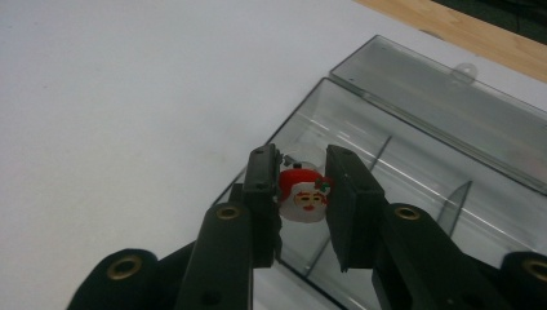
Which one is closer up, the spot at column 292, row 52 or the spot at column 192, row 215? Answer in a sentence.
The spot at column 192, row 215 is in front.
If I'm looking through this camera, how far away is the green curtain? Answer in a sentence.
This photo doesn't show any green curtain.
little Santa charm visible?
yes
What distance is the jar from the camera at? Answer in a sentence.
I can't see the jar here.
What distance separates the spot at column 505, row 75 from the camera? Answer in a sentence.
The spot at column 505, row 75 sits about 26.9 cm away.
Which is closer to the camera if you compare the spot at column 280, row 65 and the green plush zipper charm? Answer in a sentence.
No green plush zipper charm in view, so I can't say.
